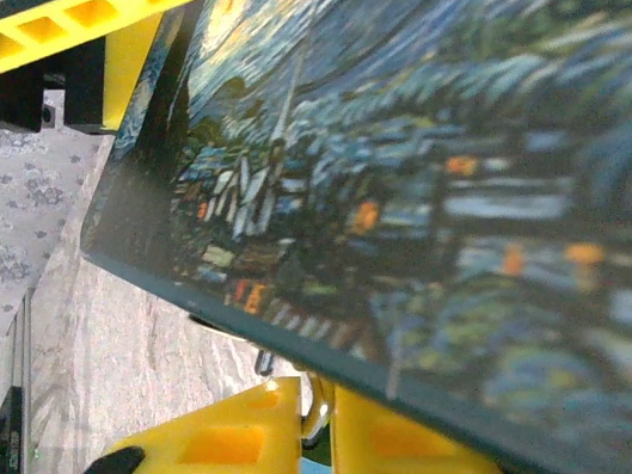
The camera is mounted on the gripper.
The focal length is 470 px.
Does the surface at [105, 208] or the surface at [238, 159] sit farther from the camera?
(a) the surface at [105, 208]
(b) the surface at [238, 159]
(a) the surface at [105, 208]
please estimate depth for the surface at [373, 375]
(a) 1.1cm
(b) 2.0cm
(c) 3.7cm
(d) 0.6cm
(c) 3.7cm
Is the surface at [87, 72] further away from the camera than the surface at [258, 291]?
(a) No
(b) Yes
(b) Yes
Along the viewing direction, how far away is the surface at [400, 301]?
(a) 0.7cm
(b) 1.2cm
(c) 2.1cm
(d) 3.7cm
(d) 3.7cm
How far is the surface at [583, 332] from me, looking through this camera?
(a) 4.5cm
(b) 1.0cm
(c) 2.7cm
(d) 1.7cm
(c) 2.7cm
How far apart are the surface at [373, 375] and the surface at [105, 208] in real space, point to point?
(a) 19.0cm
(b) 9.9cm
(b) 9.9cm
